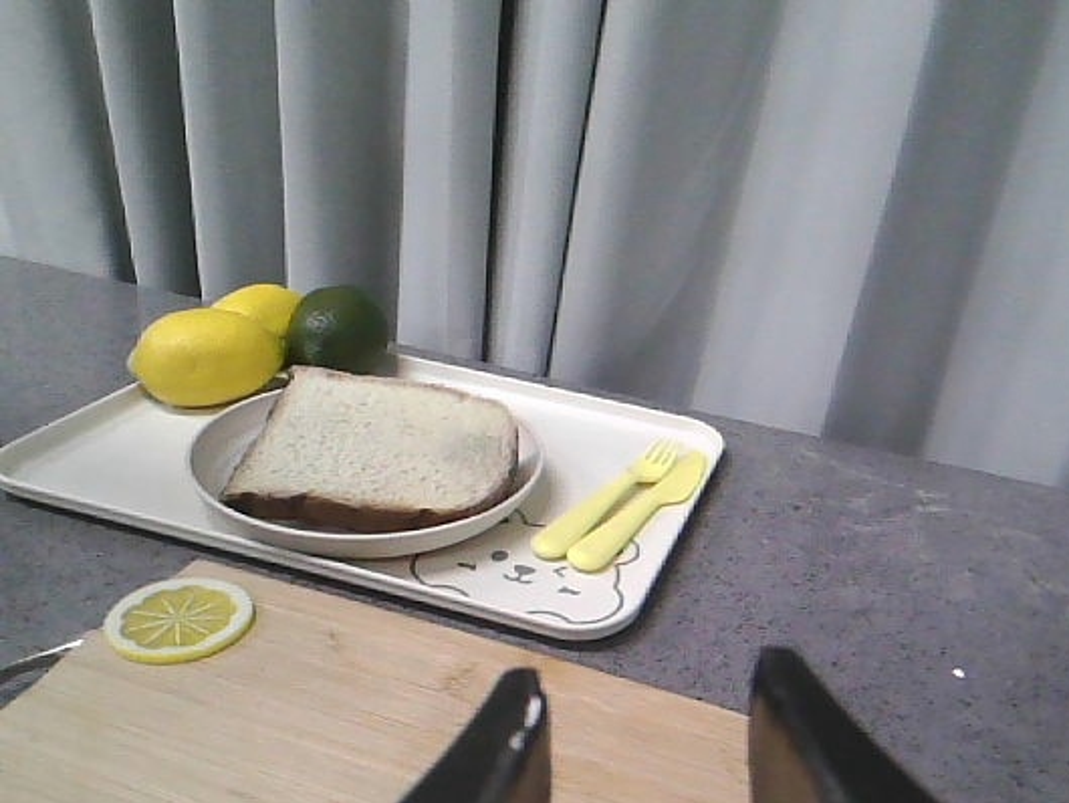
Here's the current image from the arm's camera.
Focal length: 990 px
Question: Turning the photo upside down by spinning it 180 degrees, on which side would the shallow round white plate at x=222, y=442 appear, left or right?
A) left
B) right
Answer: B)

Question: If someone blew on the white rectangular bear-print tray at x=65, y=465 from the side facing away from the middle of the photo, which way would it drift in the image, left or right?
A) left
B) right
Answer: B)

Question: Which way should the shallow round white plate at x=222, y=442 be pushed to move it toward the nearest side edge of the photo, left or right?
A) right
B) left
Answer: B)

